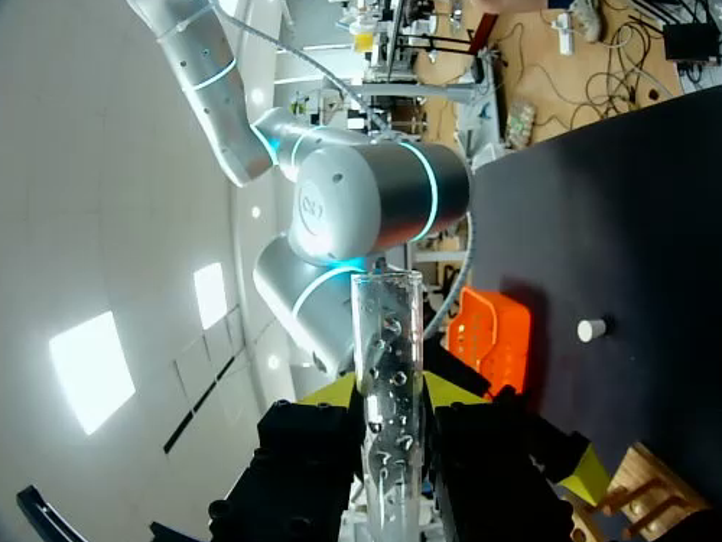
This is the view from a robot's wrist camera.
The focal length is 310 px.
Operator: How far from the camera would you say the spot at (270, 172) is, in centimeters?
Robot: 499.5
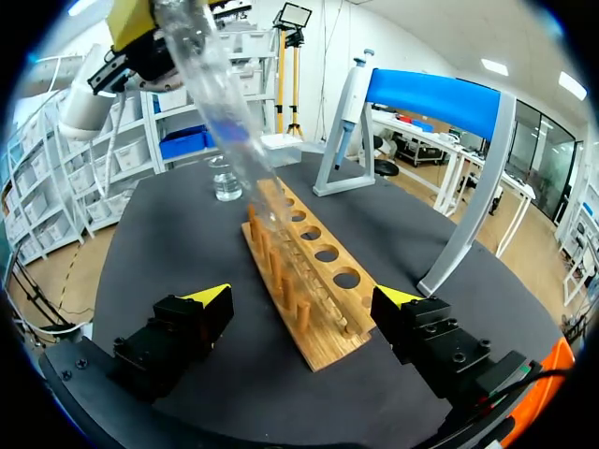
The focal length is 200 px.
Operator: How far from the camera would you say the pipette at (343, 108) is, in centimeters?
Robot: 29.3
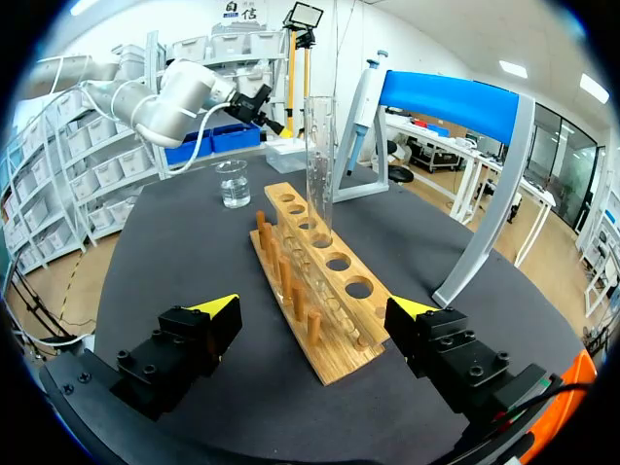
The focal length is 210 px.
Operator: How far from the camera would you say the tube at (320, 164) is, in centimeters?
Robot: 13.7
